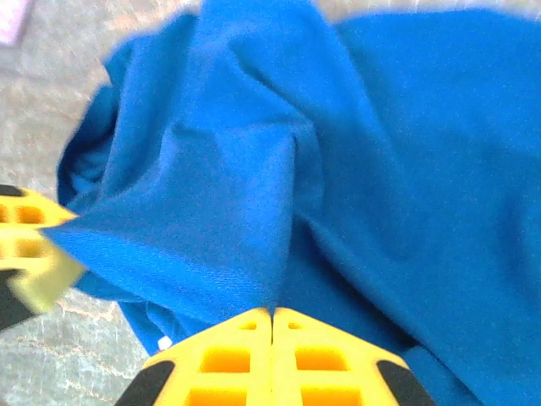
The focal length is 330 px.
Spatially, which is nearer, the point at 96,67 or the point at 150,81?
the point at 150,81

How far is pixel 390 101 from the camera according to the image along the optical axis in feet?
0.705

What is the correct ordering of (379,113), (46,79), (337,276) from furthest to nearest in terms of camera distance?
(46,79), (379,113), (337,276)

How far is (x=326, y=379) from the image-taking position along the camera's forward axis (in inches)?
2.29

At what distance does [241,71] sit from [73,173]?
0.193 meters

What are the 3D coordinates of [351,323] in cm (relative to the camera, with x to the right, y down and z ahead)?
(4.2, 6.8, 18.1)

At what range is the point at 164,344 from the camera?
0.241 metres

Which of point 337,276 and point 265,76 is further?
point 265,76

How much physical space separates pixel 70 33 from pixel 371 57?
33.5 cm

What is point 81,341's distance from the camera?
0.953 feet

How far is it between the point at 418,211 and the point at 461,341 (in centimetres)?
7.3

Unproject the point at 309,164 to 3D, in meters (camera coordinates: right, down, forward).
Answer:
(0.022, -0.022, 0.206)

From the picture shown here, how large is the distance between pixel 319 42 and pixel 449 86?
0.292ft

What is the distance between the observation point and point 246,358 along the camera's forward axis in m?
0.071

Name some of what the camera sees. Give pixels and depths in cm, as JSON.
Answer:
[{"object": "t-shirt", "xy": [406, 169], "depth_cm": 20.4}]

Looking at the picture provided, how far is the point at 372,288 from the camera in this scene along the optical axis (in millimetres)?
179

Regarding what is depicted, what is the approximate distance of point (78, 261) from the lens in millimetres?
154

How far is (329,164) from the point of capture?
213 mm
